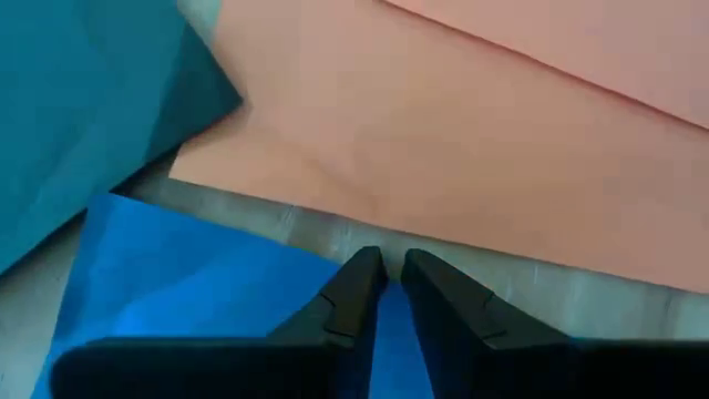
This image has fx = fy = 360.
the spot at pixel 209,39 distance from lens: 4.1 inches
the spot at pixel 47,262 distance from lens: 4.0 inches
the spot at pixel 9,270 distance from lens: 3.9 inches
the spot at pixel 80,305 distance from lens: 3.9 inches
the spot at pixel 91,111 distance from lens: 4.0 inches
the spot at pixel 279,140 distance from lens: 4.2 inches
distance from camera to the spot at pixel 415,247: 4.3 inches
